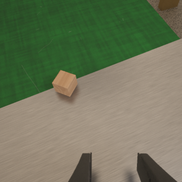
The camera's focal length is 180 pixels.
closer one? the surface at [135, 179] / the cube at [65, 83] The surface at [135, 179].
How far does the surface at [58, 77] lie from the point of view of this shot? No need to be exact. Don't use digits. Twenty-one centimetres.
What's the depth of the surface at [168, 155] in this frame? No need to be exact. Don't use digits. Seventeen centimetres.
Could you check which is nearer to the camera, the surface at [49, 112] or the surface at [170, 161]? The surface at [170, 161].
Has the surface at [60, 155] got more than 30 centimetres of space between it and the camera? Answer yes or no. No.
